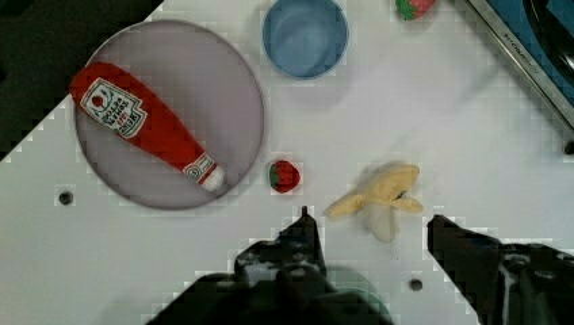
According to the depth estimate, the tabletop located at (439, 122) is 59.4cm from the camera.
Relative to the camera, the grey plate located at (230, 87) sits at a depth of 58.2cm.
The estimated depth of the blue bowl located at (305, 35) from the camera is 57.6cm.
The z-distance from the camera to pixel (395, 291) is 58.4cm.
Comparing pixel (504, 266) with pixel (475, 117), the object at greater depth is pixel (475, 117).
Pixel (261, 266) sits 11.2cm from the camera.
